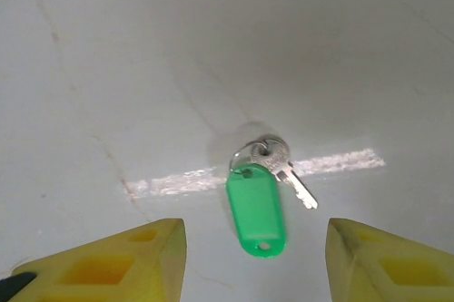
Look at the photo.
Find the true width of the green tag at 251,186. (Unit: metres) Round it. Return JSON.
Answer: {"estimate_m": 0.02}
